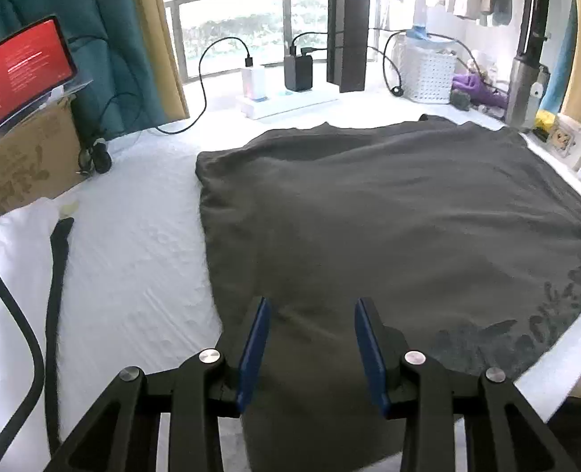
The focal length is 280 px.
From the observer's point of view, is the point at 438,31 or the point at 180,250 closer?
the point at 180,250

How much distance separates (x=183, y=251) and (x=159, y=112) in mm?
336

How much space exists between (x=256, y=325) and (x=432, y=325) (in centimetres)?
12.3

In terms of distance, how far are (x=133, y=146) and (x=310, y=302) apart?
401mm

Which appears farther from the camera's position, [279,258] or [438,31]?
[438,31]

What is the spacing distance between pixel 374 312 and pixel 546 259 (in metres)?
0.23

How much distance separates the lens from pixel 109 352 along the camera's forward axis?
0.16 metres

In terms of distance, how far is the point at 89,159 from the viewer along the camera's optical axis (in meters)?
0.32

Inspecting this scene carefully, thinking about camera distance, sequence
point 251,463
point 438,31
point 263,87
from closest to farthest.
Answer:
point 251,463, point 263,87, point 438,31

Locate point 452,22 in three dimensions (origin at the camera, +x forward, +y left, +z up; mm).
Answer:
(1533, -1380, 1913)

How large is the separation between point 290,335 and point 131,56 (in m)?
0.46

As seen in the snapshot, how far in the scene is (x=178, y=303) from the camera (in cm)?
18.6

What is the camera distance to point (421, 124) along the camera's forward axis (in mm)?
347

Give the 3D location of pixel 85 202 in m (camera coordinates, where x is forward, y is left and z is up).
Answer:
(0.287, 0.273, 0.043)

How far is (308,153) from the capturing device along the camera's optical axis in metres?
0.31

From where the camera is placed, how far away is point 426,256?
19.7cm

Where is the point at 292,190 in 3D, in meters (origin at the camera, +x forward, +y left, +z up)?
(0.253, -0.002, 0.042)

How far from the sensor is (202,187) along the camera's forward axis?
0.27 m

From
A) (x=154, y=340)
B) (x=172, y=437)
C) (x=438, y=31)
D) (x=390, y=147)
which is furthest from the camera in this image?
(x=438, y=31)

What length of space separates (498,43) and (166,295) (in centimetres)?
252.3

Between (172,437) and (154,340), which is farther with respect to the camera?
(154,340)

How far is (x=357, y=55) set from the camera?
493 millimetres

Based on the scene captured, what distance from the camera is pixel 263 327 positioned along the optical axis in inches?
4.07
